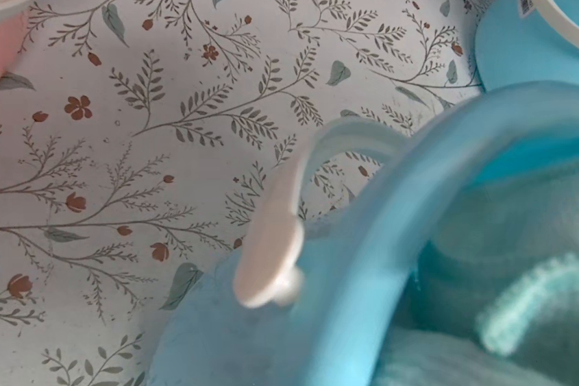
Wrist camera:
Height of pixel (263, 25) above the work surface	0.0 cm
